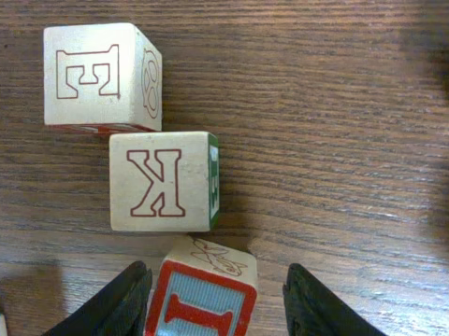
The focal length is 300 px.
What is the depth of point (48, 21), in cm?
12.7
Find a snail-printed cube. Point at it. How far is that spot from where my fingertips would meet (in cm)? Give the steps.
Where the fingertips would meet: pixel (214, 278), depth ≈ 9.5 cm
Snail-printed cube: pixel (102, 59), depth ≈ 9.2 cm
Forward = object depth − fingertip depth = 9.2 − 9.5 = -0.3 cm
Right of the fingertips ≈ -3.4 cm
Down from the fingertips ≈ -6.8 cm
Total distance = √(forward² + right² + down²) = √((-0.3)² + (-3.4)² + (-6.8)²) = 7.6 cm
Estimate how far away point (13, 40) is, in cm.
12.9
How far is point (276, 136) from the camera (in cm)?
11.7
